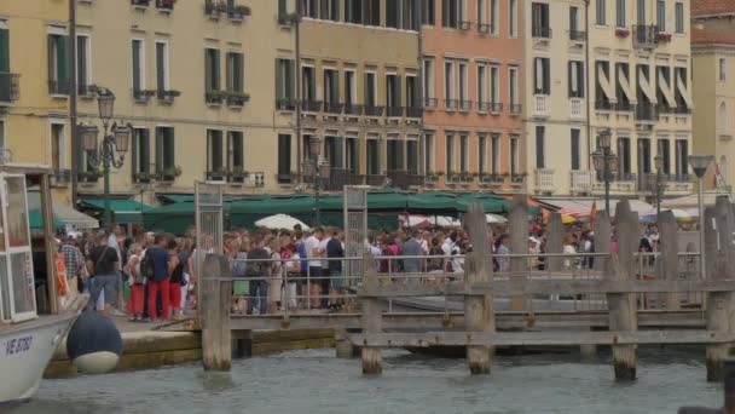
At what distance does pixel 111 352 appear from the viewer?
29844mm

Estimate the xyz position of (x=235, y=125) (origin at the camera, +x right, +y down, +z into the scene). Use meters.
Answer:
(-3.35, -2.06, 66.94)

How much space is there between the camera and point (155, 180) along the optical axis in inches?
2466

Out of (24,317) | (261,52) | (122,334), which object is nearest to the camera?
(24,317)

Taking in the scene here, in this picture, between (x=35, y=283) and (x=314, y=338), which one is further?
(x=314, y=338)

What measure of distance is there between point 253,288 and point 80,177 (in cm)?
2253

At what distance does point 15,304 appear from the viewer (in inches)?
1096

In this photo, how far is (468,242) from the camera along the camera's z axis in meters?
45.1

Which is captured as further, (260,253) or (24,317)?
(260,253)

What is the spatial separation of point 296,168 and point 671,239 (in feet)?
107

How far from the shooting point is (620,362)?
1273 inches

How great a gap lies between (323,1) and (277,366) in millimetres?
34817

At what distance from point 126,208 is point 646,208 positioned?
693 inches

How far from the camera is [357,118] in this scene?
72.2 meters

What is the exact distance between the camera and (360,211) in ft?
128

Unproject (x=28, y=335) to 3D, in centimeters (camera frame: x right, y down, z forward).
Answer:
(-361, 137, 2819)

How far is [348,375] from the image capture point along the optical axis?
3434 centimetres

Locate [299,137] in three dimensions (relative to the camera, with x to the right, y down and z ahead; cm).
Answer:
(-178, -181, 6881)

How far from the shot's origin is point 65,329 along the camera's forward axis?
1166 inches

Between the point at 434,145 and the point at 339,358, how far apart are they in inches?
1563

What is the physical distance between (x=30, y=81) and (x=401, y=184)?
17893 millimetres

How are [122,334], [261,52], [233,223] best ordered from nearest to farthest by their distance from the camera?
[122,334] < [233,223] < [261,52]

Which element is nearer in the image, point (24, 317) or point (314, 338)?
point (24, 317)
